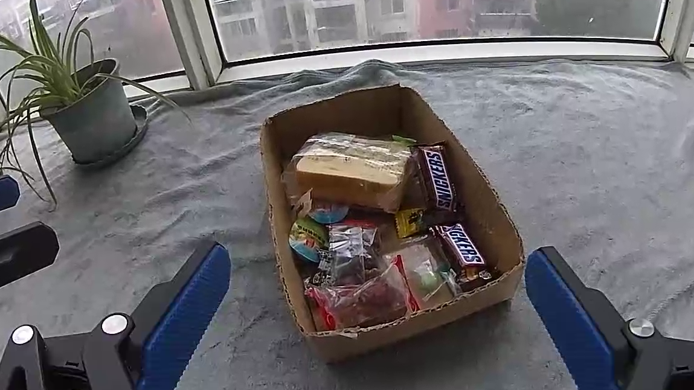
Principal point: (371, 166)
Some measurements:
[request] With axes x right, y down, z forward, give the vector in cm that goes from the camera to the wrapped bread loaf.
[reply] -2.0, 2.6, 33.0
